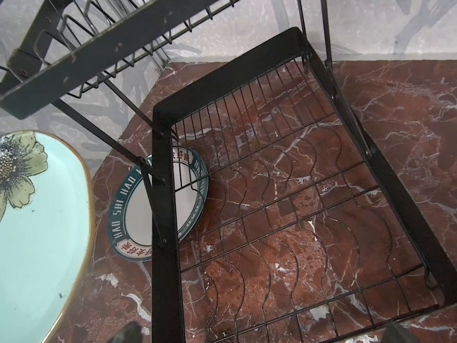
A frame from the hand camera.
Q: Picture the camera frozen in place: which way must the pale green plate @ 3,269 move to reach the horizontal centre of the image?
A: right
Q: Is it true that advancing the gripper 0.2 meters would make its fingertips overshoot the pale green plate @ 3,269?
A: Yep
